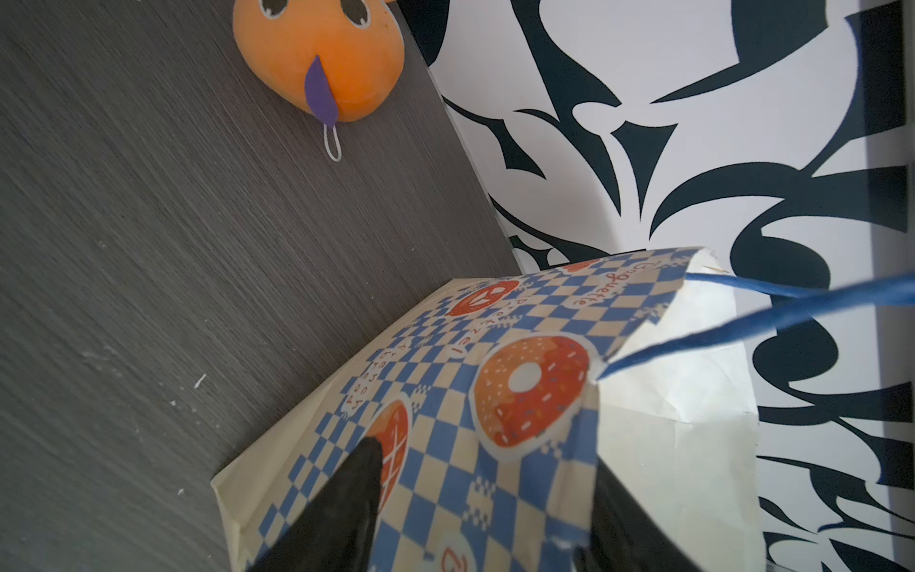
* **gripper-frame vertical shift to the orange plush toy:** 11.9 cm up.
* **required lateral move for the orange plush toy:** Left.
* **approach-axis distance from the jaw tips to the orange plush toy:** 21.0 cm.
